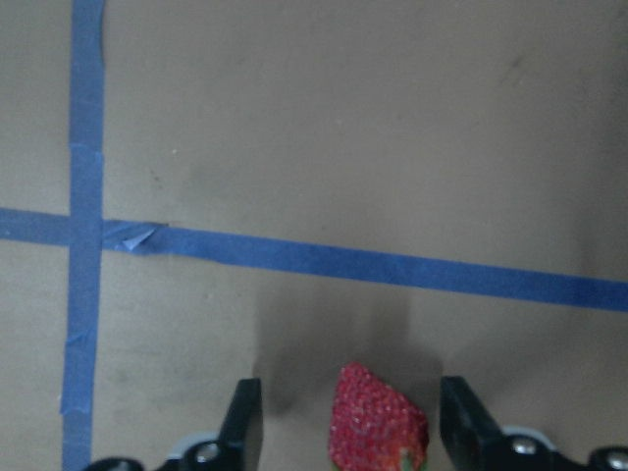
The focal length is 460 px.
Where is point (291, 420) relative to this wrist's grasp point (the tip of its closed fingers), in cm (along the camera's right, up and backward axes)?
(-2.0, -0.4, 0.6)

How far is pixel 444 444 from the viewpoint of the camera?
149 millimetres

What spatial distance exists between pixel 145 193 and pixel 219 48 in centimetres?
4.8

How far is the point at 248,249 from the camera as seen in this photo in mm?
142

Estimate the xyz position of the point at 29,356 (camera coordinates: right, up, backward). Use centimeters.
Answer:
(-9.4, -3.9, -14.9)

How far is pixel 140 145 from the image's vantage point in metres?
0.14

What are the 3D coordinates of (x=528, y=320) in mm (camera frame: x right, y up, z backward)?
(69, -27, -147)

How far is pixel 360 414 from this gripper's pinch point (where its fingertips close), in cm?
3.0

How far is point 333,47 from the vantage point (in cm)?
13.1

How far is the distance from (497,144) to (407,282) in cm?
5.0

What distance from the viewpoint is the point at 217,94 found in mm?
133

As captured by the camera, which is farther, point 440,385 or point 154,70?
point 440,385

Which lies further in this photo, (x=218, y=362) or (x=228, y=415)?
(x=218, y=362)

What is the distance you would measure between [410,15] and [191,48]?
0.06 metres

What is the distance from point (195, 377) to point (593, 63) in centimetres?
15.6

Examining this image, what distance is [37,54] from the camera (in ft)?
0.43

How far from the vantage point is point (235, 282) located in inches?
5.68

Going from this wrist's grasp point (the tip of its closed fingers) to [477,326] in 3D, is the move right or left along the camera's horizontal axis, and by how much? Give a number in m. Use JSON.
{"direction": "right", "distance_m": 0.040}

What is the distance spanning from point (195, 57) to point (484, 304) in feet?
0.38

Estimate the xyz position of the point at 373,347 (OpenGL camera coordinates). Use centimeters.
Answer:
(1.9, -3.6, -14.9)

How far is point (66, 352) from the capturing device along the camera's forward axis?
0.15 metres

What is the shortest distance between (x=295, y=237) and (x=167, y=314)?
4.8cm

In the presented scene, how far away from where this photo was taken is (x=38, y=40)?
0.13m
